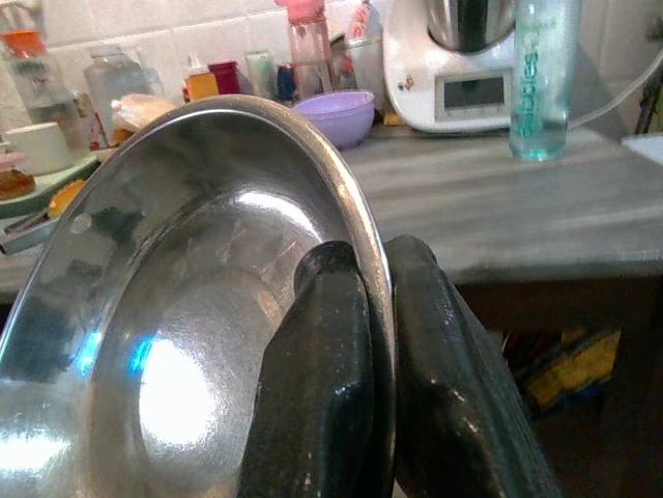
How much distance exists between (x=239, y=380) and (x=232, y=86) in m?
0.906

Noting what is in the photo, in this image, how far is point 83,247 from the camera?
0.168 metres

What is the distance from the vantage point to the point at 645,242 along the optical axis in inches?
12.79

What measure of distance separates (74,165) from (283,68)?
45.8 centimetres

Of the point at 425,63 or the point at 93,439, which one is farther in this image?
the point at 425,63

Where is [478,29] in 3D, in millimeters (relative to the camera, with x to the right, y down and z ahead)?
(226, -332, 650)

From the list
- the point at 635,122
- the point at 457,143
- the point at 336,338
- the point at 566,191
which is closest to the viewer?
the point at 336,338

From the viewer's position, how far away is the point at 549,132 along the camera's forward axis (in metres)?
0.511

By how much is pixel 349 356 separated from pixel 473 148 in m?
0.603

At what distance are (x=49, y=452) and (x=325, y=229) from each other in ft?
0.426

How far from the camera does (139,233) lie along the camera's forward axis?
6.78 inches

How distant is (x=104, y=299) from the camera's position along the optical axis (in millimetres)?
172

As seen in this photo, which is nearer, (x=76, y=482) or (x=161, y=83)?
(x=76, y=482)

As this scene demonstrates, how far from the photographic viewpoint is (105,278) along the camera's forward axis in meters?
0.172

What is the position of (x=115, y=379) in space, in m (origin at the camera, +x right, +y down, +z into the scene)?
(-0.085, 0.053, 0.163)

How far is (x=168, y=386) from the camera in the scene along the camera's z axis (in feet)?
0.502

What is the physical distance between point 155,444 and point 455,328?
130mm

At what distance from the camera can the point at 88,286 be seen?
0.560ft

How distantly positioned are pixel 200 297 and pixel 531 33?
0.499m

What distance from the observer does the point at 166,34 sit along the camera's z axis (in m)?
0.956

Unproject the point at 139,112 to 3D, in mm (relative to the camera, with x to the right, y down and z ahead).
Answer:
(-341, -231, 739)

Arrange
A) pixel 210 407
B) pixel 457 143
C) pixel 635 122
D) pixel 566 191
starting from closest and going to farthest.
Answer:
pixel 210 407
pixel 566 191
pixel 457 143
pixel 635 122

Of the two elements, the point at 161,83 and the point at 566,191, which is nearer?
the point at 566,191
